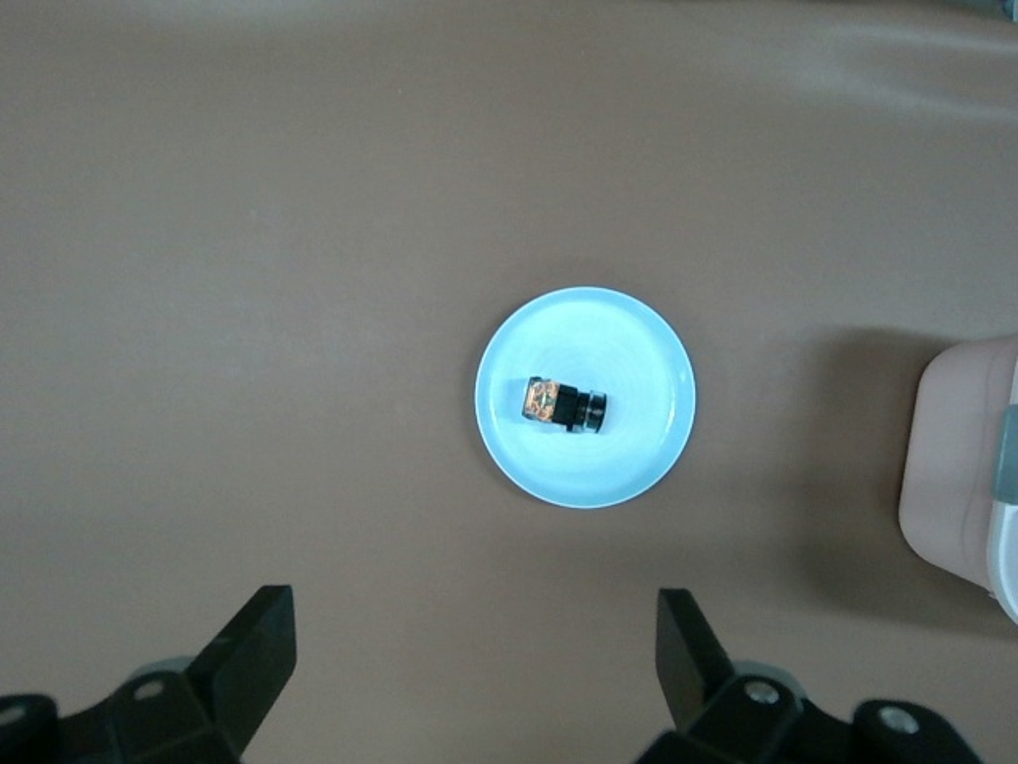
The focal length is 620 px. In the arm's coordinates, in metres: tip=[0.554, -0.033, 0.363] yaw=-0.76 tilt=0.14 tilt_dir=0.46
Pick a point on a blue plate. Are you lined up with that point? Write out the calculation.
Blue plate: at (589, 338)
Going straight down, the gripper lands at: (482, 482)
Gap right in the picture ≈ 0.094 m
Gap up in the picture ≈ 0.122 m
Picture right, in the arm's axes = (cos(yaw), sin(yaw)) = (cos(-0.76), sin(-0.76)) = (0.725, -0.689)
Picture up, in the arm's axes = (-sin(yaw), cos(yaw)) = (0.689, 0.725)
Move = gap right × picture right + gap up × picture up = 0.094 × (0.725, -0.689) + 0.122 × (0.689, 0.725) = (0.152, 0.024) m
Target = tip + move = (0.554, -0.033) + (0.152, 0.024) = (0.706, -0.009) m
Length of the move = √(0.152² + 0.024²) = 0.154 m
Lined up (within 0.02 m)? 0.154 ≥ 0.02, so no
